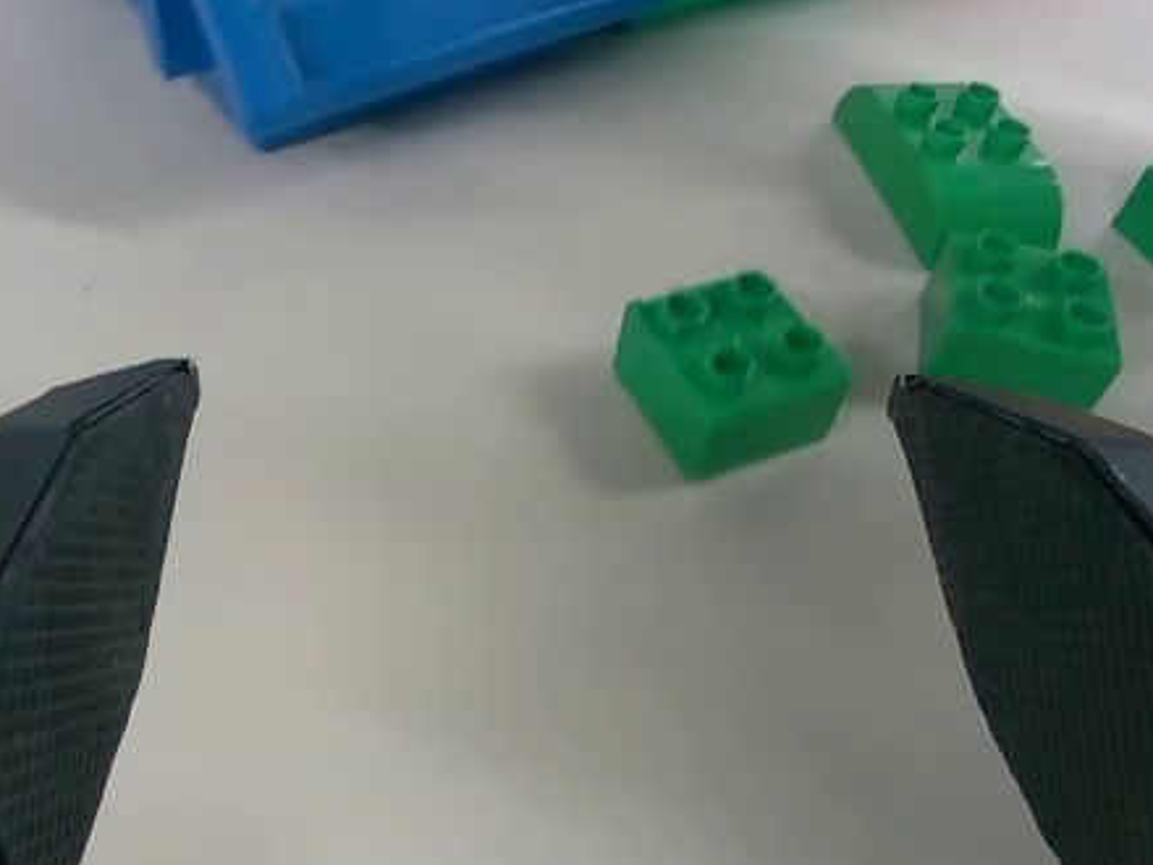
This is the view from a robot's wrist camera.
how wide would u say the green blocks @ (732, 376) is
Round it. (Use "missing" if it's out of view.)
Answer:
roughly 4 centimetres
